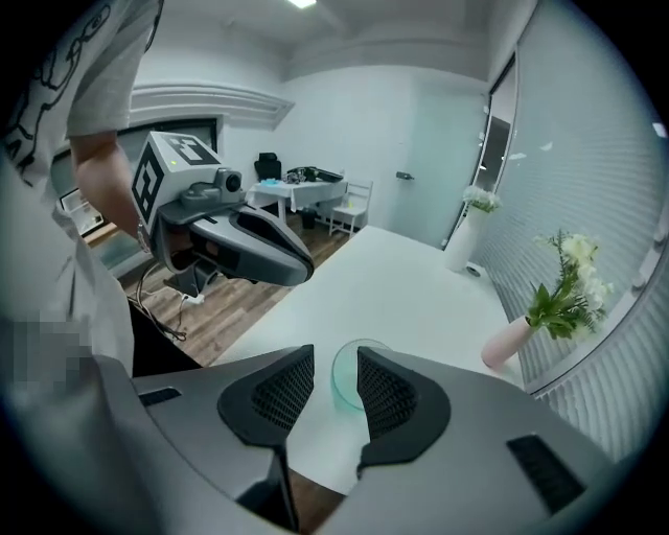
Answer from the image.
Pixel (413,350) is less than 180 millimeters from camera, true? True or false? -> false
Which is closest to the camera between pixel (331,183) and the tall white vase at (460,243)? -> the tall white vase at (460,243)
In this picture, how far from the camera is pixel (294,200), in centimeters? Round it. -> about 142 centimeters
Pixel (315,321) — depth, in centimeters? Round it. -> about 30 centimeters
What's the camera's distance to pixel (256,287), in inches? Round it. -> about 52 inches
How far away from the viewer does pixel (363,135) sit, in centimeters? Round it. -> about 166 centimeters
